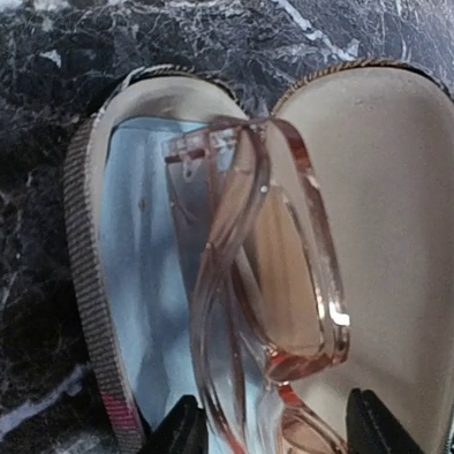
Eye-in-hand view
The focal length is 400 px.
> What's the sideways correction so the jaws line up with the beige lid at (406,211)?
31 mm right.
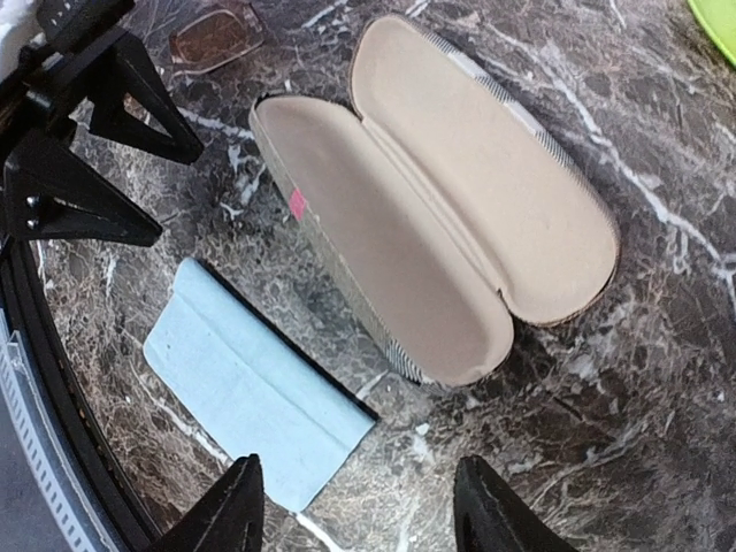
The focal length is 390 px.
> What's the sideways correction so the jaws line up with the sunglasses at (215,37)?
99 mm left.
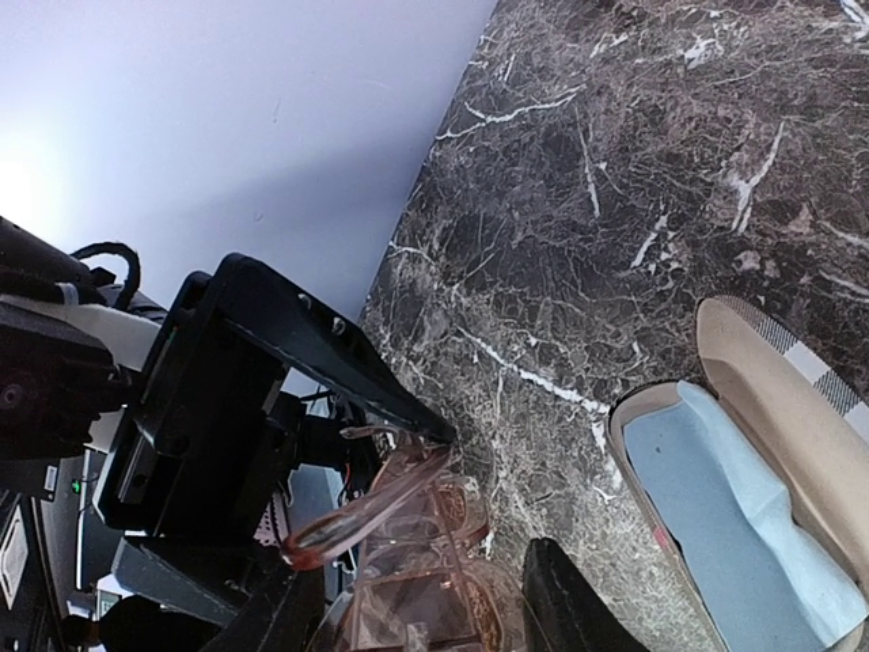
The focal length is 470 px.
> What's the sideways correction so the jaws line up with the open case at (747,462)?
134 mm right.
